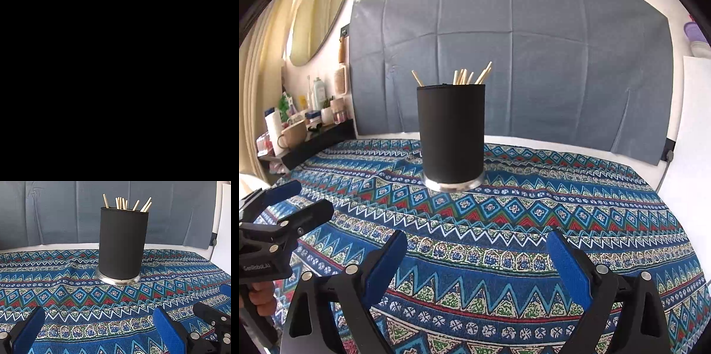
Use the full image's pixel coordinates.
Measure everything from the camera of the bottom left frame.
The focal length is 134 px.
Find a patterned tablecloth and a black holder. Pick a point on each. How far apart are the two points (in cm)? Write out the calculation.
Patterned tablecloth: at (77, 298), depth ~ 25.6 cm
Black holder: at (123, 245), depth ~ 26.6 cm
Gap in the image plane ~ 13.9 cm
Depth gap = 26.6 - 25.6 = 1.0 cm
Total distance = sqrt(gap in the image plane**2 + depth gap**2) = sqrt(13.9**2 + 1.0**2) = 13.9 cm
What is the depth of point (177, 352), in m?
0.061
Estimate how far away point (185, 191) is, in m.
0.459
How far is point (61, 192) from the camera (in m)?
0.420
